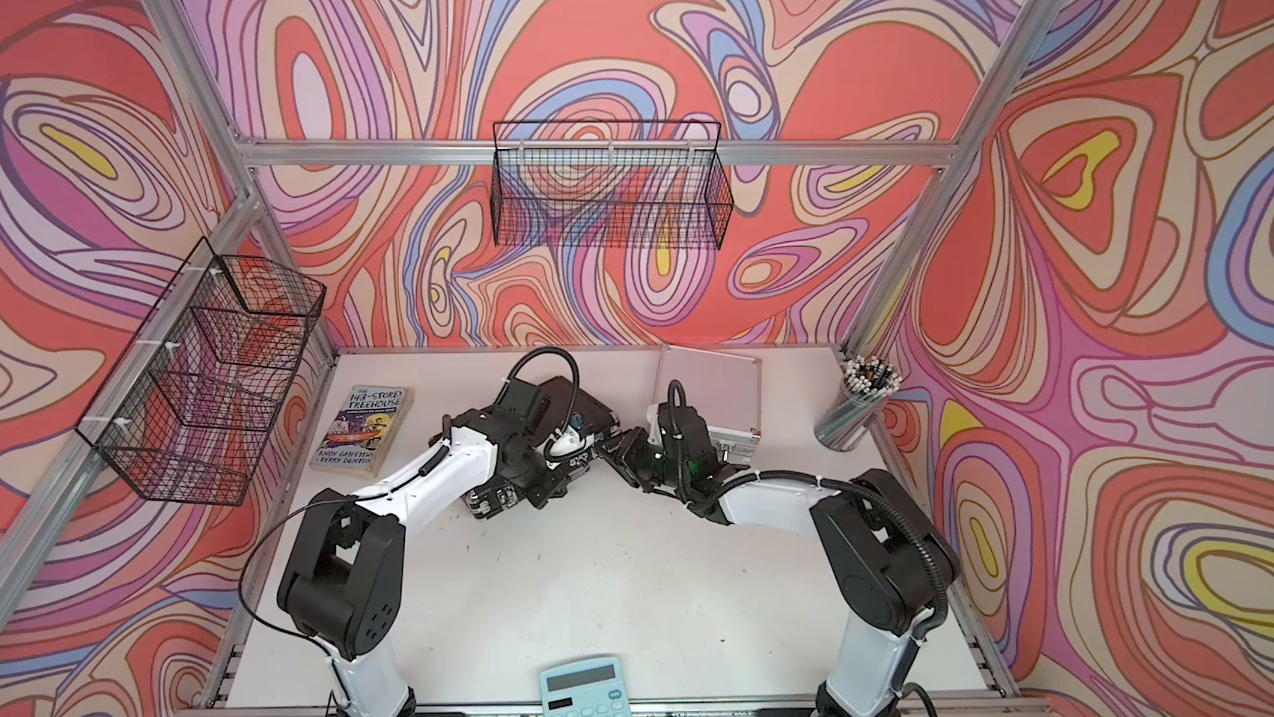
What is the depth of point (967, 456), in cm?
91.1
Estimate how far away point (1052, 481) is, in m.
0.745
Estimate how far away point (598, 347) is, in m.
1.254
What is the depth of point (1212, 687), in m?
0.569
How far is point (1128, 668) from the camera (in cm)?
65.6
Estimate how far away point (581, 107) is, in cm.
88.4
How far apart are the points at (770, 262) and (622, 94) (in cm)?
44.8
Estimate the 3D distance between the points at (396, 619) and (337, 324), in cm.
85.2
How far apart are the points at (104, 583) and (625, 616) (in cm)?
68.7
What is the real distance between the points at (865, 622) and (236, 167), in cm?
108.7
